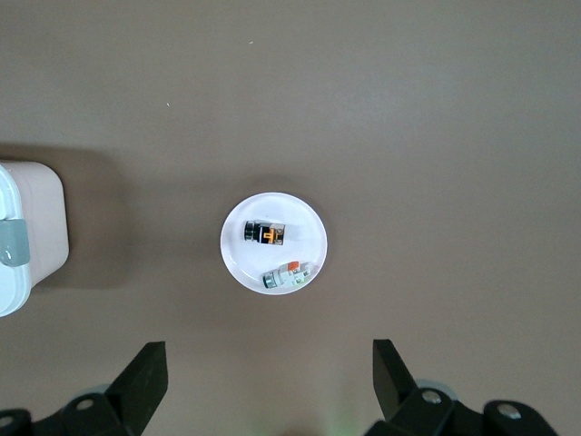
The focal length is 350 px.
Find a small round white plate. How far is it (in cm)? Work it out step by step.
Pixel: (249, 259)
Edge pixels: (221, 243), (326, 243)
Size in the image = 326 - 221 = 105 px
Physical size: about 18.2 cm
Distance from the camera = focal length * physical size / size in the image = 350 * 18.2 / 105 = 60.7 cm
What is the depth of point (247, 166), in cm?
59.5
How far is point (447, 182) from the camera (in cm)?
58.6
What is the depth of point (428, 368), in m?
0.668
